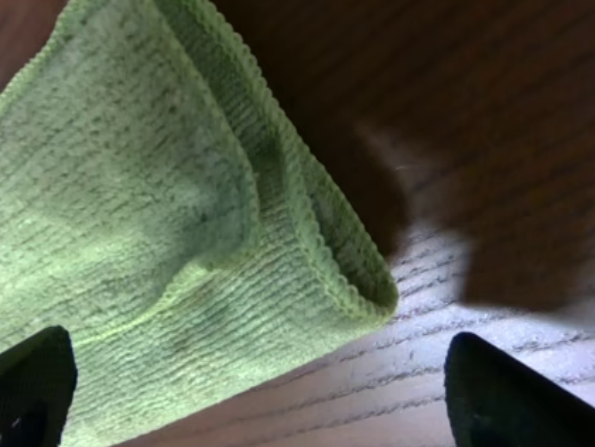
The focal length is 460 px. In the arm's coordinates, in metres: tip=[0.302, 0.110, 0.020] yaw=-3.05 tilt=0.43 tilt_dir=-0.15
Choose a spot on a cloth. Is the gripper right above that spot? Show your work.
Cloth: pixel (129, 215)
Spot straight below the gripper: (265, 350)
Error right in the picture: about -0.037 m
Error up in the picture: about 0.023 m
Picture right, in the arm's axes = (cos(yaw), sin(yaw)) = (cos(-3.05), sin(-3.05)) = (-0.996, -0.091)
Picture up, in the arm's axes = (-sin(yaw), cos(yaw)) = (0.091, -0.996)
Move = error right * picture right + error up * picture up = -0.037 * (-0.996, -0.091) + 0.023 * (0.091, -0.996) = (0.039, -0.020) m
Goal = tip + move = (0.302, 0.110) + (0.039, -0.020) = (0.341, 0.090) m
Distance to move = sqrt(0.039^2 + (-0.020)^2) = 0.044 m
Lined up (within 0.02 m)? 0.044 >= 0.02, so no
